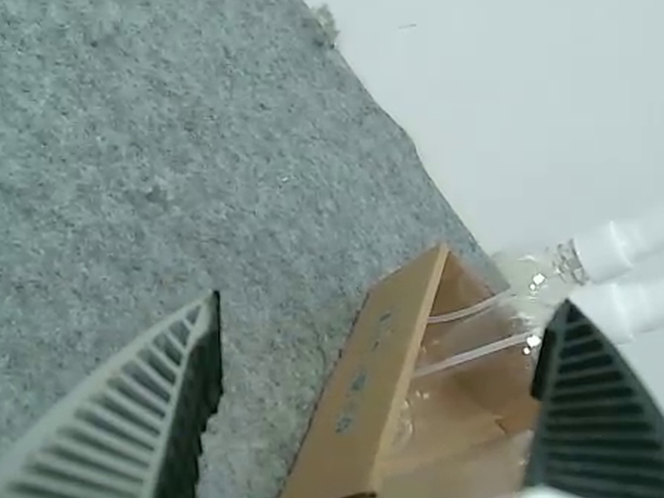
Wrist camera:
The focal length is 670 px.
By my estimate, the point at x=430, y=91 is 488 millimetres from the camera.
Relative to the camera, the point at x=611, y=164 sits at a depth of 443 millimetres.
From where the picture was taken, the point at x=569, y=115 is about 445 millimetres away.
Depth comparison of the point at x=137, y=137 and the point at x=305, y=225: the farther is the point at x=305, y=225.
The point at x=643, y=188 appears at a camera distance of 438 millimetres.
The estimated distance from the point at x=137, y=137 to the point at x=611, y=164 is 318 millimetres.
Taking depth into account, the point at x=305, y=225 and the point at x=569, y=115 are 235 millimetres apart.
